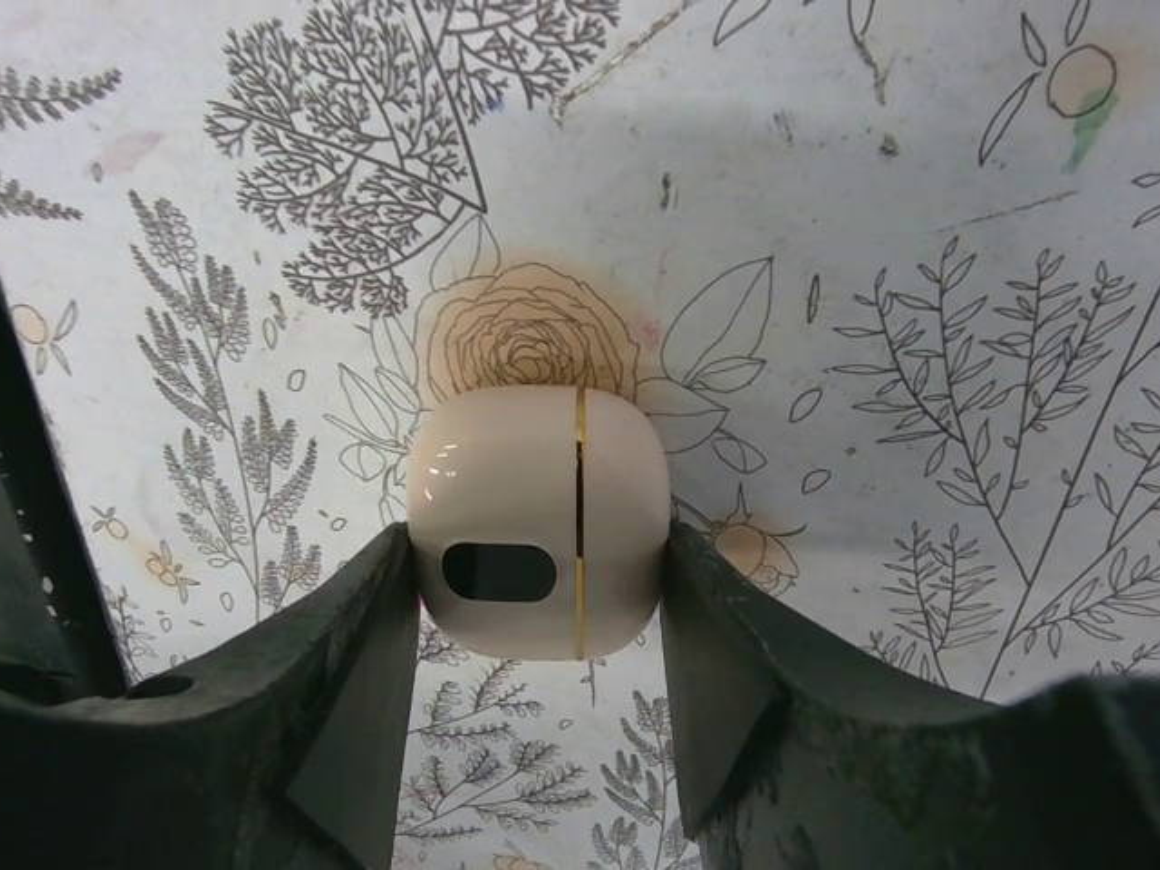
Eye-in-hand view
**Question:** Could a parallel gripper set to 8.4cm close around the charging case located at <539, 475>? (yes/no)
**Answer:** Yes

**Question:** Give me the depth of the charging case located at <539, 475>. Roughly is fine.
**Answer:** About 12cm.

